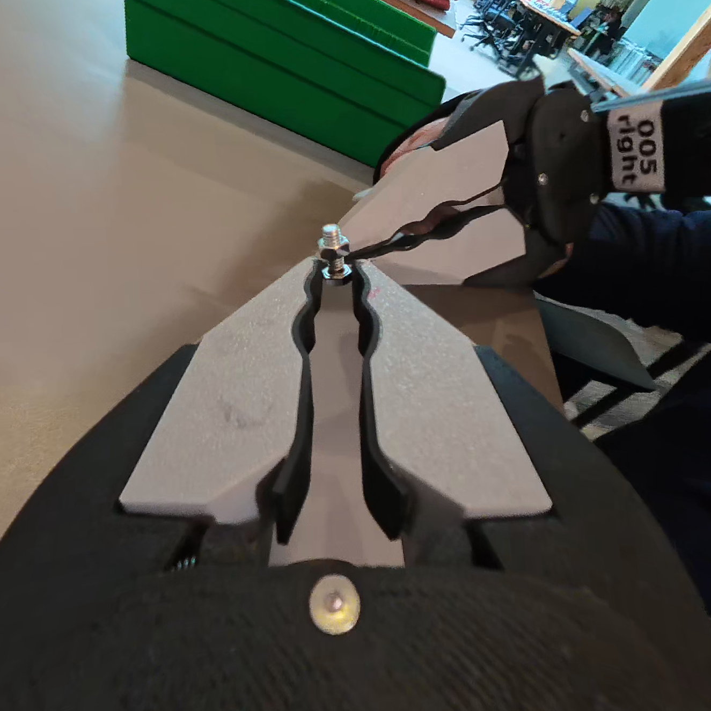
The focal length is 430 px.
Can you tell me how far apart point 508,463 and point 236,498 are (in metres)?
0.043

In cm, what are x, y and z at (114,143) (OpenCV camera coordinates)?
(-16.7, -14.8, 27.5)

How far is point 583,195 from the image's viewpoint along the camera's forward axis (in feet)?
0.688

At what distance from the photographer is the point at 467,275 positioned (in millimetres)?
187

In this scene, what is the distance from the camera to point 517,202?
203 mm

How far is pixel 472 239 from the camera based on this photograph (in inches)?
7.24

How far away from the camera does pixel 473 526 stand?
0.219ft

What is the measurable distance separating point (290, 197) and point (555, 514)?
306 mm

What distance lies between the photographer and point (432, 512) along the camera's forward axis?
0.070 m

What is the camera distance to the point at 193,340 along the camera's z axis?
21.4 cm

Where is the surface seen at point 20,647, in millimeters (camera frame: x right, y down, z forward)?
(-38, 33, 52)

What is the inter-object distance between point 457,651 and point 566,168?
0.692 ft

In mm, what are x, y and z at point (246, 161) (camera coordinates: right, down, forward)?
(-88, -159, 329)

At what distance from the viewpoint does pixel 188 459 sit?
72 millimetres

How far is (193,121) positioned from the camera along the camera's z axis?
0.334 m

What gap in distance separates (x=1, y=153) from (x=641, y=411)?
6.536ft

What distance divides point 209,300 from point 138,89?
23.7 centimetres
